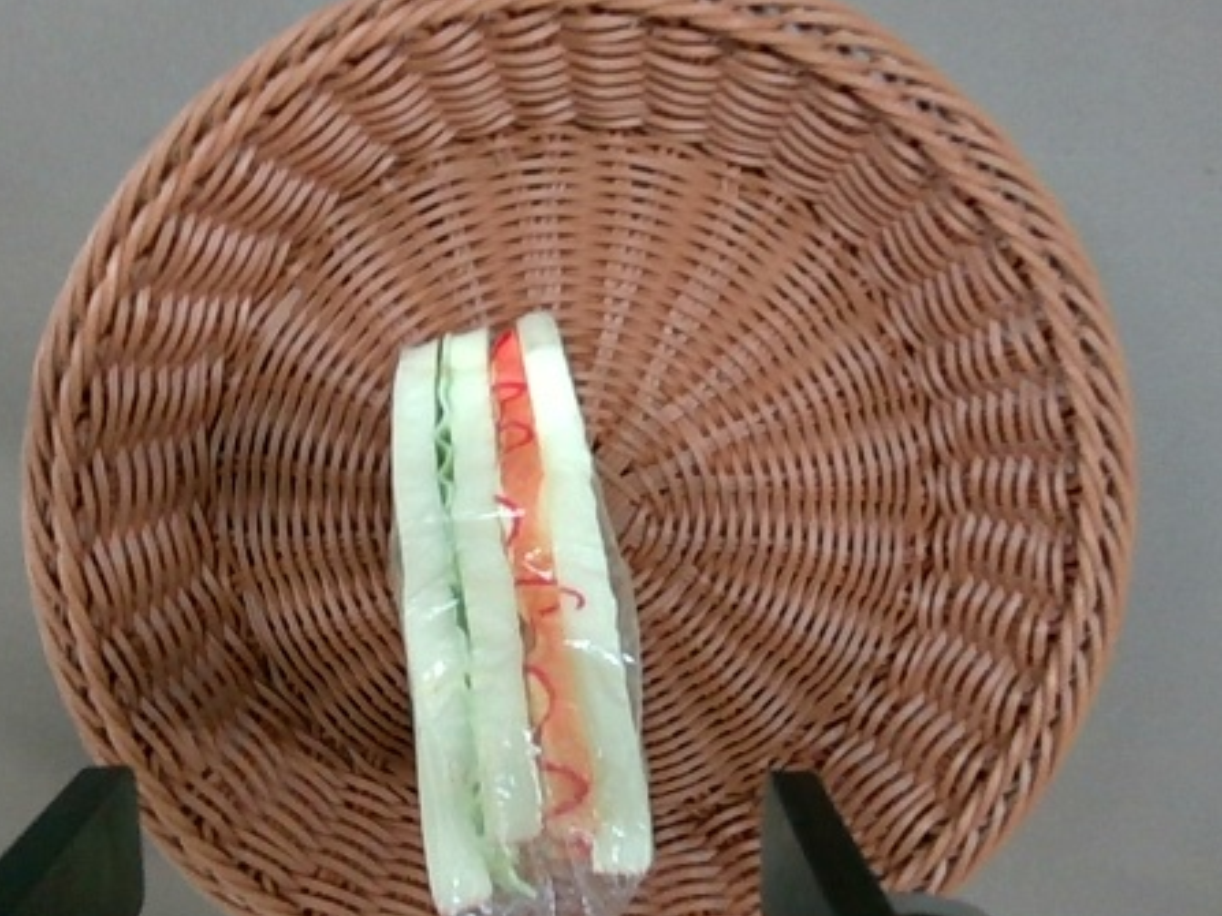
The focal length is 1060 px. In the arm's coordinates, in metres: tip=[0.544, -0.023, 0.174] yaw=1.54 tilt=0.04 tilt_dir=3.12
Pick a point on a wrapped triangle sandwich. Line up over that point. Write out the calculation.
Wrapped triangle sandwich: pixel (518, 638)
Where the gripper would land: (482, 634)
Error right in the picture ≈ 0.008 m
Error up in the picture ≈ -0.002 m
Picture right, in the arm's axes = (cos(yaw), sin(yaw)) = (cos(1.54), sin(1.54)) = (0.031, 1.000)
Picture up, in the arm's axes = (-sin(yaw), cos(yaw)) = (-1.000, 0.031)
Move = error right × picture right + error up × picture up = 0.008 × (0.031, 1.000) + (-0.002) × (-1.000, 0.031) = (0.002, 0.008) m
New position = tip + move = (0.544, -0.023) + (0.002, 0.008) = (0.546, -0.015) m
Distance to move = √(0.002² + 0.008²) = 0.008 m
Already lined up (within 0.02 m)? 0.008 < 0.02, so yes
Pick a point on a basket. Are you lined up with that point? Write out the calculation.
Basket: pixel (887, 351)
Where the gripper would land: (482, 634)
Error right in the picture ≈ 0.117 m
Error up in the picture ≈ 0.060 m
Picture right, in the arm's axes = (cos(yaw), sin(yaw)) = (cos(1.54), sin(1.54)) = (0.031, 1.000)
Picture up, in the arm's axes = (-sin(yaw), cos(yaw)) = (-1.000, 0.031)
Move = error right × picture right + error up × picture up = 0.117 × (0.031, 1.000) + 0.060 × (-1.000, 0.031) = (-0.056, 0.119) m
New position = tip + move = (0.544, -0.023) + (-0.056, 0.119) = (0.488, 0.096) m
Distance to move = √((-0.056)² + 0.119²) = 0.132 m
Lined up (within 0.02 m)? 0.132 ≥ 0.02, so no
